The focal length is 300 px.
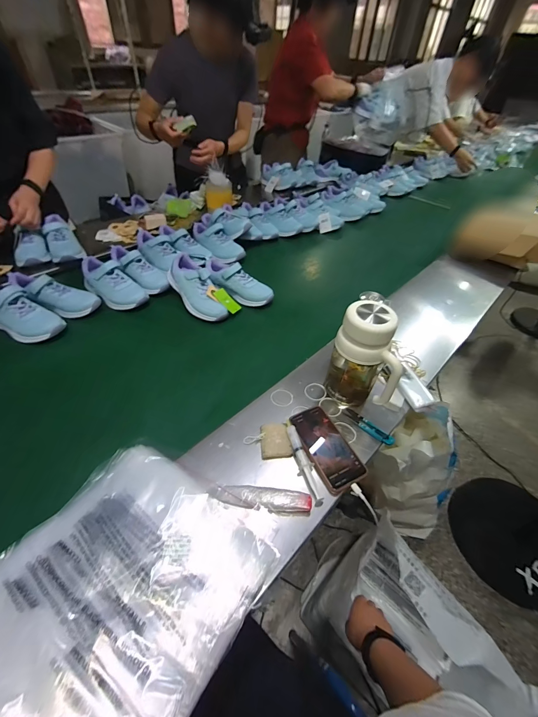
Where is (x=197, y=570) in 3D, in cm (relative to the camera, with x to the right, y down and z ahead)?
(-9.7, 28.9, 40.3)

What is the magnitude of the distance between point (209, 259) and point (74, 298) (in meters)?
0.382

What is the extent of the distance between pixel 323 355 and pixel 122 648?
58.2 cm

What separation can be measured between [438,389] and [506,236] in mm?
760

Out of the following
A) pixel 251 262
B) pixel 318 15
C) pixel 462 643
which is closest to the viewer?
pixel 462 643

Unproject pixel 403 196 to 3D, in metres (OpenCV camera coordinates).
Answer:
(0.728, -0.873, 1.601)

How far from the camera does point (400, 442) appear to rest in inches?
34.05

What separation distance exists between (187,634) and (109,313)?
728 millimetres

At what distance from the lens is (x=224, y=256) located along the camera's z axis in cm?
104.4

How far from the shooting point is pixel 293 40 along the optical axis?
53.19 inches

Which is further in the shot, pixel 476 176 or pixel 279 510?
pixel 476 176

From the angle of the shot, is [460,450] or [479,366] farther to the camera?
[479,366]

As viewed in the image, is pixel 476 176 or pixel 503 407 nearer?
pixel 503 407

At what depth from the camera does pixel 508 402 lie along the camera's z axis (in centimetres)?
146.3

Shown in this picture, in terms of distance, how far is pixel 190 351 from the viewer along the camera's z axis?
0.737m

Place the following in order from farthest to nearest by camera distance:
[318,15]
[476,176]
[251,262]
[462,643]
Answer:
[476,176] → [318,15] → [251,262] → [462,643]

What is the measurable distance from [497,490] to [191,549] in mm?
1142

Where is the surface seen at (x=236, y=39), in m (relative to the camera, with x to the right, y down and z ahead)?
(-0.114, -1.121, 1.042)

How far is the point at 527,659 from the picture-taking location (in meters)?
0.849

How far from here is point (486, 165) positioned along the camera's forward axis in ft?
6.865

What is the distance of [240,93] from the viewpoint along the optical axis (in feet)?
3.981

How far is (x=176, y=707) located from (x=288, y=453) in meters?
0.326

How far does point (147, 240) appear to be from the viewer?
0.976 meters
